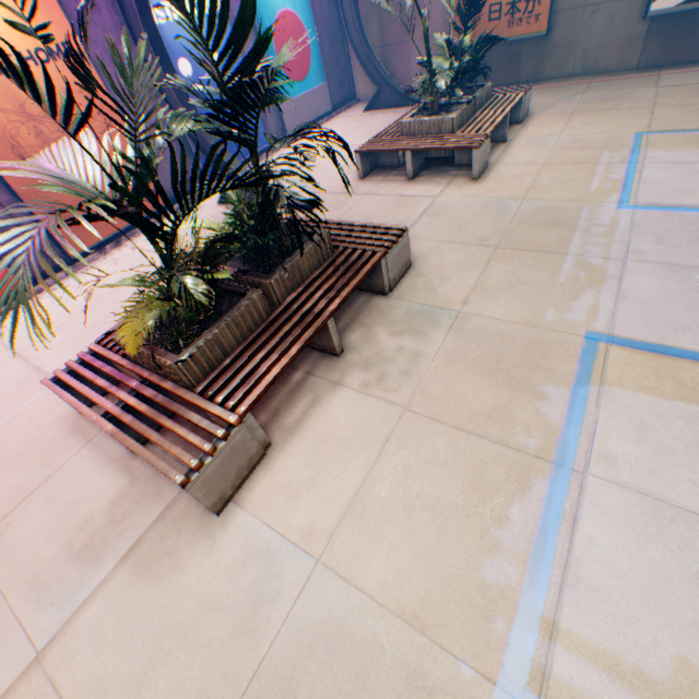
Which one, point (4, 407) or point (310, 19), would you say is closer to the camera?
point (4, 407)

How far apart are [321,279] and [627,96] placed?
946 cm

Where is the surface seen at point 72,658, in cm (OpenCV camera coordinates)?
(-196, 219, 248)

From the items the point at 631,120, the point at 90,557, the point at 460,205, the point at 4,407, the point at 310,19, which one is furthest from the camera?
the point at 310,19

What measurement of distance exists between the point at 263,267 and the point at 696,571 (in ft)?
13.8

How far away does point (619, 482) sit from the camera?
256 cm

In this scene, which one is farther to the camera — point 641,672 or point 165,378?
point 165,378

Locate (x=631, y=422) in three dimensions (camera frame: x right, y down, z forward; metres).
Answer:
(2.30, 0.59, 2.85)

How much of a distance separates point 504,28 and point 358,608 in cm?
1358

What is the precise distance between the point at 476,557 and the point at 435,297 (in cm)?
295

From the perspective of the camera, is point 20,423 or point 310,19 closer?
point 20,423

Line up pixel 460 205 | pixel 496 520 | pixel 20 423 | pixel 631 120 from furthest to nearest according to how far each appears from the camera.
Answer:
pixel 631 120, pixel 460 205, pixel 20 423, pixel 496 520

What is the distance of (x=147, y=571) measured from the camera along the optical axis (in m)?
2.79

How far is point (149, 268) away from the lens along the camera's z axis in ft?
22.6

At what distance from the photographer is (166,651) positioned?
2.40m

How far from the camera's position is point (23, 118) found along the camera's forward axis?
624 centimetres

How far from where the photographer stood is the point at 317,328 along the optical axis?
11.6 ft

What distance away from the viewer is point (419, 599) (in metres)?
2.32

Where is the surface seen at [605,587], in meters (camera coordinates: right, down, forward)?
(1.59, 1.47, 2.17)

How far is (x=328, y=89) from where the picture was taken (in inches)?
490

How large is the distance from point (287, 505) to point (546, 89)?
42.0 ft

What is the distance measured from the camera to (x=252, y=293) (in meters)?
3.70

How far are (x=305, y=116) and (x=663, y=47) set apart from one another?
9.94 m
